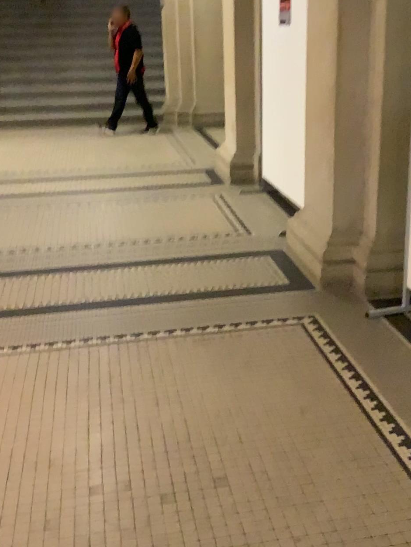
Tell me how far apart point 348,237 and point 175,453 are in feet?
5.79

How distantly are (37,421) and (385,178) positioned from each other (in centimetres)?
206

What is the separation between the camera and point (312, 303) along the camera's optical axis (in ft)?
11.9

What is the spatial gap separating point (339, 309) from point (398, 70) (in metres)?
1.22

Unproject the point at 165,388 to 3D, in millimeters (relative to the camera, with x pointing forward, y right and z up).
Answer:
(2883, -162, -464)

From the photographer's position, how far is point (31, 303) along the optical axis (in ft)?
12.2

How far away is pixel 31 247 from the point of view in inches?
181

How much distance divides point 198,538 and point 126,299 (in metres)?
1.83

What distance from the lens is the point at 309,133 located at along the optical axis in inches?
149

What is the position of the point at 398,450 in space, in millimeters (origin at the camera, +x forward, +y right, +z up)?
(2417, 656, -601)

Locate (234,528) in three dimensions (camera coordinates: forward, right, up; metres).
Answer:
(2.09, 0.08, -0.74)

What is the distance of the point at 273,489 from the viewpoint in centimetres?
225

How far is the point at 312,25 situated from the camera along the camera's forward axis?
3.59 metres

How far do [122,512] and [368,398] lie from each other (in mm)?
1070

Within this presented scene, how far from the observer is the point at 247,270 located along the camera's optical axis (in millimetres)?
4090

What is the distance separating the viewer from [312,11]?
141 inches

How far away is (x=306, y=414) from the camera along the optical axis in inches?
105
